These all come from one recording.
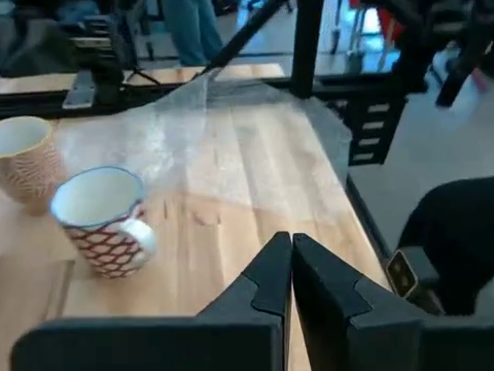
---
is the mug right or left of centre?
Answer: left
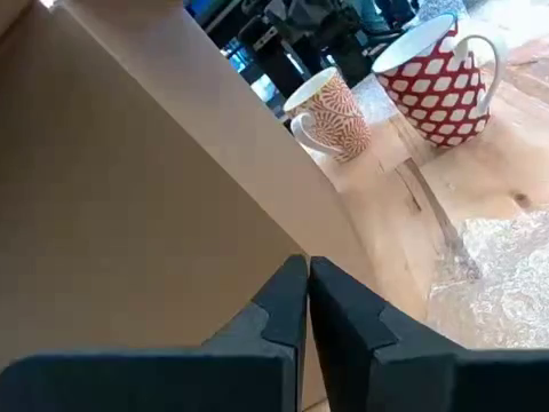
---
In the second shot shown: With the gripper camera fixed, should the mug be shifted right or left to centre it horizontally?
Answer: left
